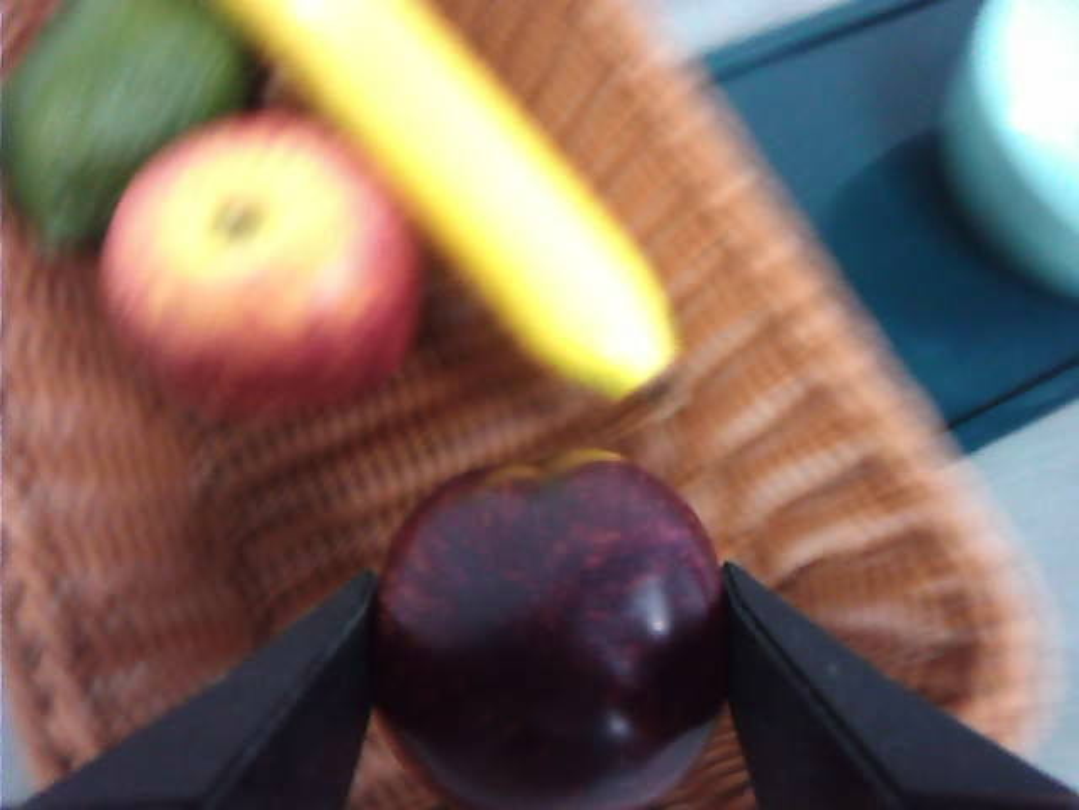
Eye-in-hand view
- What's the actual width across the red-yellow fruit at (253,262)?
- Approximately 6.9 cm.
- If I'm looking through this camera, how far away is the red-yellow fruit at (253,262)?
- Approximately 16.2 cm.
